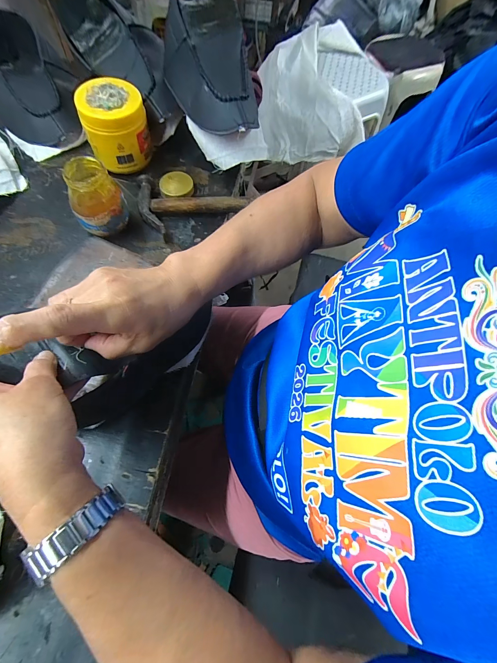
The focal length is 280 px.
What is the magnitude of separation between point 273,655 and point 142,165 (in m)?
0.589

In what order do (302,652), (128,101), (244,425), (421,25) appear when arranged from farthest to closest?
(421,25) → (128,101) → (244,425) → (302,652)

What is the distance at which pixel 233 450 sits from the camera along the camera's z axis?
35.5 cm

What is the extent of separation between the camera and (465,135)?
18.5cm

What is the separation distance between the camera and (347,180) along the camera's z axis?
11.16 inches

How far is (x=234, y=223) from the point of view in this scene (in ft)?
0.974

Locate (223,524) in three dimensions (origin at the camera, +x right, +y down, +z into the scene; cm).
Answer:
(-4.1, 29.3, 40.6)

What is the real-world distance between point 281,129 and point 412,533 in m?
1.056

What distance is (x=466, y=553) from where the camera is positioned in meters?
0.125

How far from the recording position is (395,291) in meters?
0.197

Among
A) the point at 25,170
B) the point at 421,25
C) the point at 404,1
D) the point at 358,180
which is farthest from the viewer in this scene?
the point at 421,25

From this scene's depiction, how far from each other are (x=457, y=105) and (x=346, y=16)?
55.96 inches

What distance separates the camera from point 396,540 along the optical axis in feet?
0.485

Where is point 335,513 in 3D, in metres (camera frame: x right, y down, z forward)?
(0.054, 0.117, 0.178)

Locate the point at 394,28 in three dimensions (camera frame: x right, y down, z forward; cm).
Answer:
(50.9, -107.1, 109.2)

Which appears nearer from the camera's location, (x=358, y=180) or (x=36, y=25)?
(x=358, y=180)

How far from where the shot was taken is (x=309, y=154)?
937mm

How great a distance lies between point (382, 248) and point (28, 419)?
0.259 meters

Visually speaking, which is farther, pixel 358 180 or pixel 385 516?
pixel 358 180

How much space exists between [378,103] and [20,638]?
4.277ft

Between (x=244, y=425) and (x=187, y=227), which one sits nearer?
(x=244, y=425)

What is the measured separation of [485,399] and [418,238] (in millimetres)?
105

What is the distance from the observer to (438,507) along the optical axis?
0.138 m
